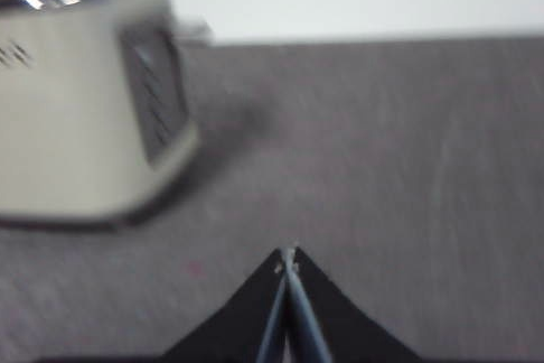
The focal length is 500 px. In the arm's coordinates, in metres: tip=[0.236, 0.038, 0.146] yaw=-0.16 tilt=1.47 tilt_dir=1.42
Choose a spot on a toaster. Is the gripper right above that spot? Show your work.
Toaster: at (44, 87)
Where the gripper would land: below the picture
Gap right in the picture ~ -0.151 m
Gap up in the picture ~ 0.203 m
Picture right, in the arm's axes = (cos(yaw), sin(yaw)) = (cos(-0.16), sin(-0.16)) = (0.987, -0.159)
Picture up, in the arm's axes = (-sin(yaw), cos(yaw)) = (0.159, 0.987)
Move = gap right * picture right + gap up * picture up = -0.151 * (0.987, -0.159) + 0.203 * (0.159, 0.987) = (-0.117, 0.224) m
Goal = tip + move = (0.236, 0.038) + (-0.117, 0.224) = (0.119, 0.262) m
Length of the move = sqrt((-0.117)**2 + 0.224**2) = 0.253 m
Lined up (within 0.02 m)? 0.253 >= 0.02, so no
